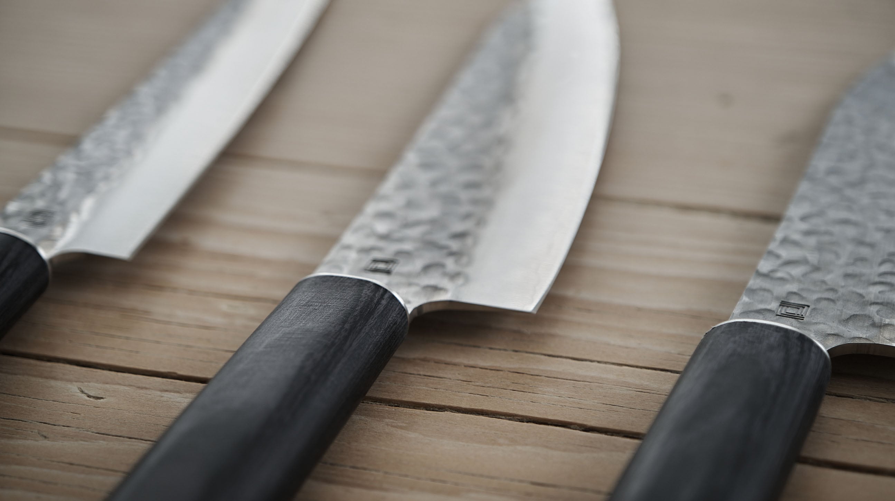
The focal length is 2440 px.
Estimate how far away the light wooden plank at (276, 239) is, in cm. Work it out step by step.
Edge pixels: (57, 268), (756, 268)
True size ≈ 15.5 cm
Apparent size = 756 − 57 = 699 px
Depth = focal length × true size / apparent size = 2440 × 15.5 / 699 = 54.1 cm
